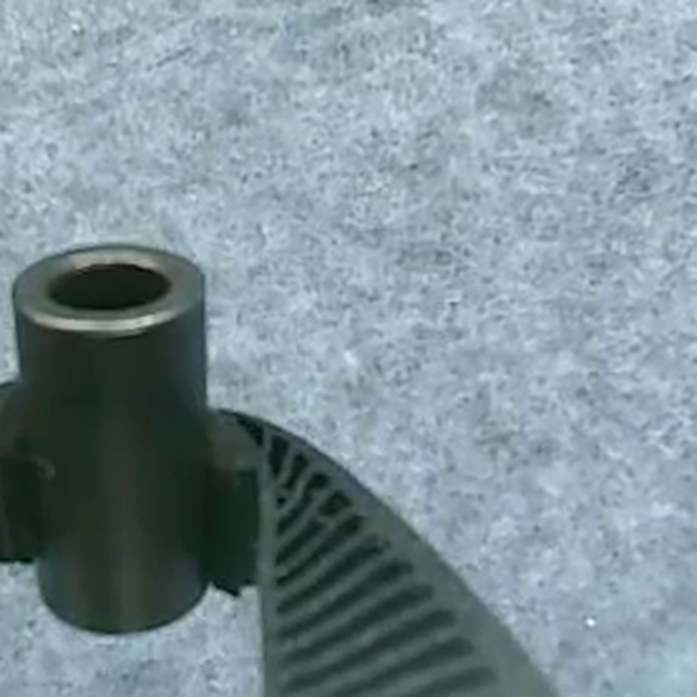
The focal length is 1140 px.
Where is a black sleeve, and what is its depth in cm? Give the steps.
Pixel: (114, 426)
Endpoints: (103, 245), (103, 632)
Size in the image = 632 - 245 = 387 px
Actual size ~ 3.8 cm
Depth = focal length * actual size / size in the image = 1140 * 3.8 / 387 = 11.2 cm
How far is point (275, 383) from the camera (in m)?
0.166
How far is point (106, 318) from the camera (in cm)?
10.3
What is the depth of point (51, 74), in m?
0.185
